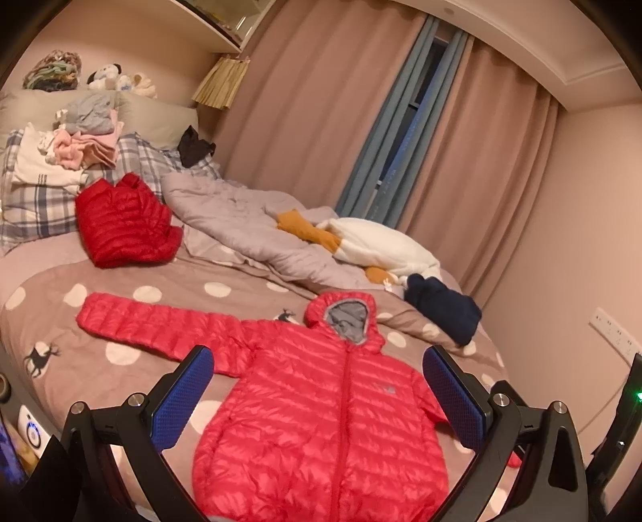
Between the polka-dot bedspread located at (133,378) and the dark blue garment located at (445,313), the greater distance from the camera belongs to the dark blue garment.
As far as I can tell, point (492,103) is 104.2 cm from the camera.
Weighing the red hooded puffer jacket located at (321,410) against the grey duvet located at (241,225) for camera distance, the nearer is the red hooded puffer jacket.
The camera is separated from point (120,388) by 25.0 cm.
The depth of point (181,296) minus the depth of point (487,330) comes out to -88.8 cm.
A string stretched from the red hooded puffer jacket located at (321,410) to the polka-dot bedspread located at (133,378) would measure 30.9 cm.
